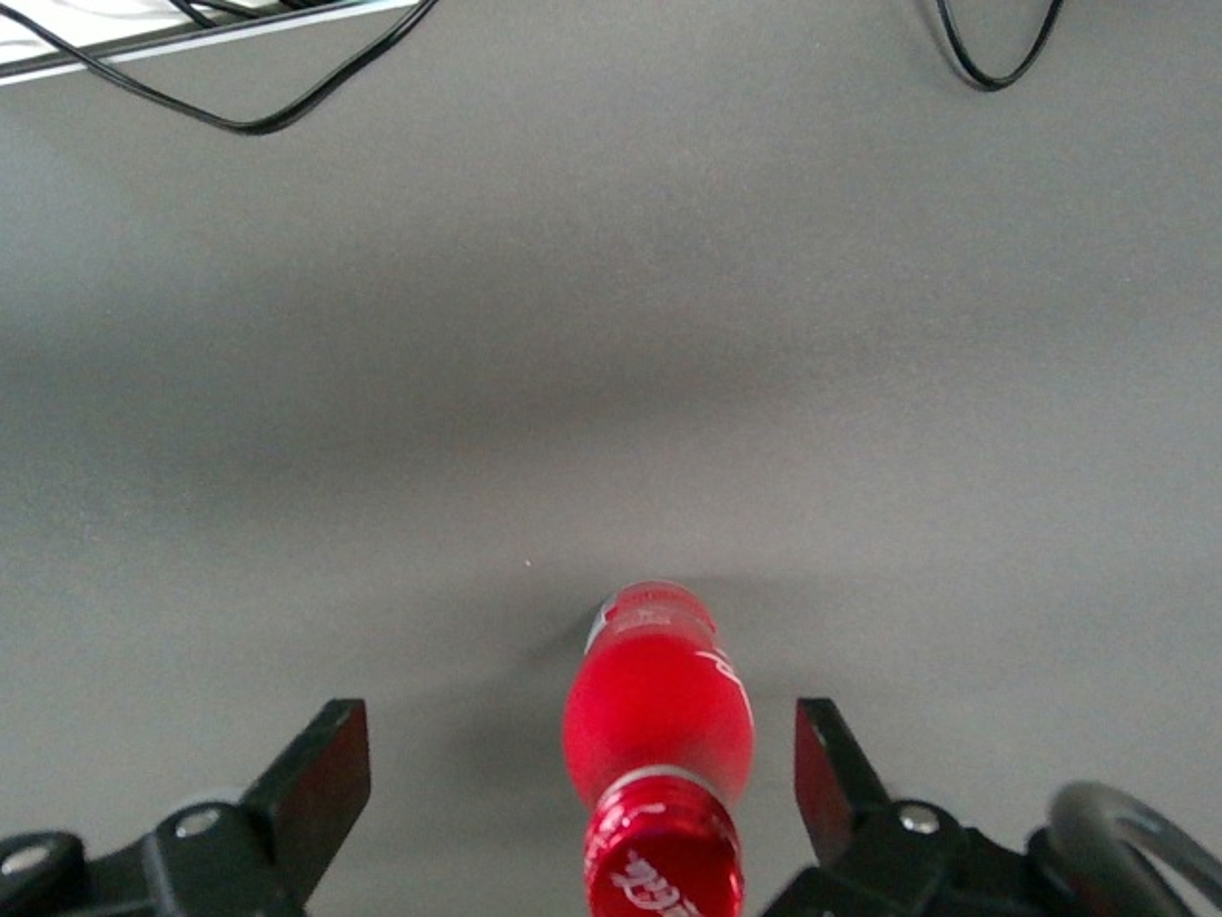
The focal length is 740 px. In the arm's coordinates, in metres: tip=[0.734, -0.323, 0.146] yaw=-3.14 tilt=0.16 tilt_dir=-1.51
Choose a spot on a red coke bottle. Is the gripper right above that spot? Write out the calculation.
Red coke bottle: at (659, 711)
Going straight down, the gripper lands at: (586, 662)
Offset right in the picture ≈ 0.018 m
Offset up in the picture ≈ -0.006 m
Picture right, in the arm's axes = (cos(yaw), sin(yaw)) = (cos(-3.14), sin(-3.14)) = (-1.000, -0.002)
Picture up, in the arm's axes = (-sin(yaw), cos(yaw)) = (0.002, -1.000)
Move = offset right × picture right + offset up × picture up = 0.018 × (-1.000, -0.002) + (-0.006) × (0.002, -1.000) = (-0.018, 0.006) m
New position = tip + move = (0.734, -0.323) + (-0.018, 0.006) = (0.716, -0.317) m
Length of the move = √((-0.018)² + 0.006²) = 0.019 m
Lined up (within 0.02 m)? 0.019 < 0.02, so yes
